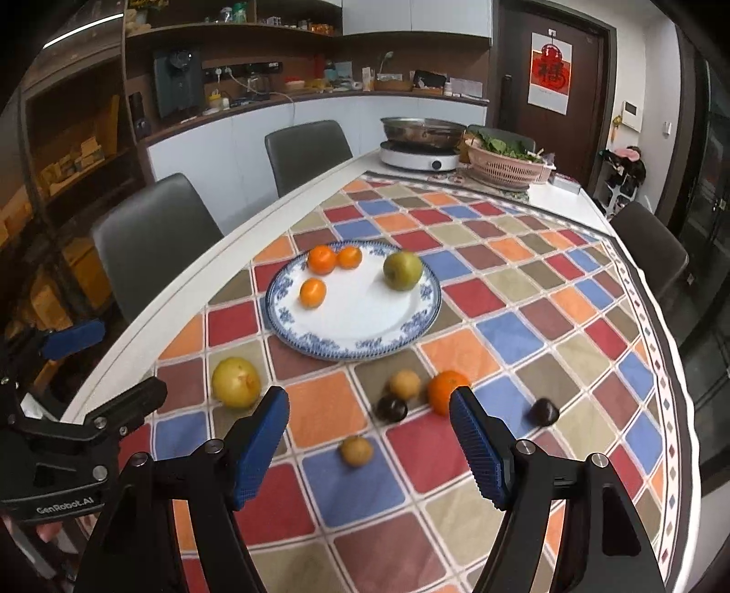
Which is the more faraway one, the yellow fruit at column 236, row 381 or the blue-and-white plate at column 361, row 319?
The blue-and-white plate

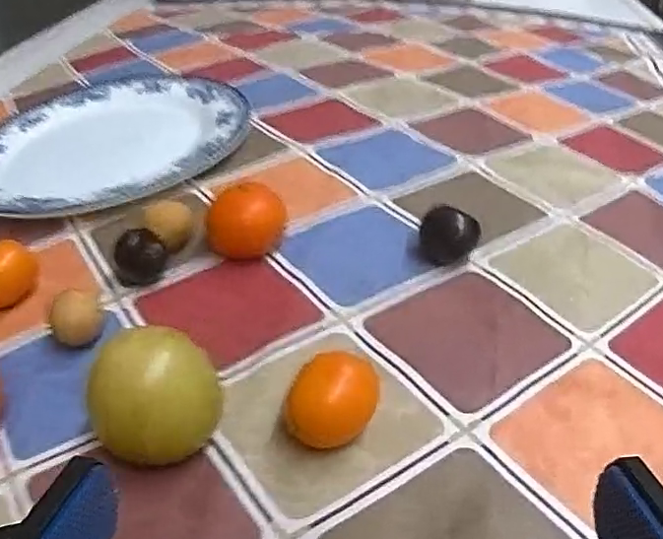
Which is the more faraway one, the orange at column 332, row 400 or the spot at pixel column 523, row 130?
The spot at pixel column 523, row 130

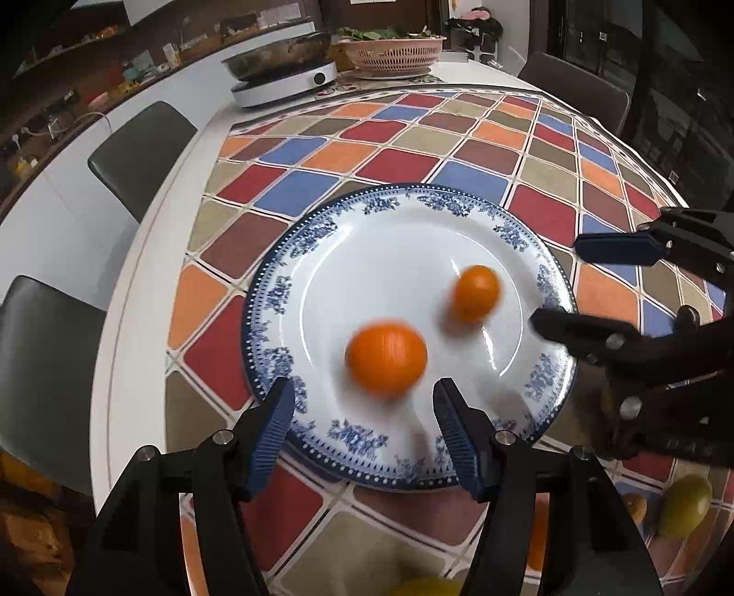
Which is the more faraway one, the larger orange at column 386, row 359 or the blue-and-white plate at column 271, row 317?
The blue-and-white plate

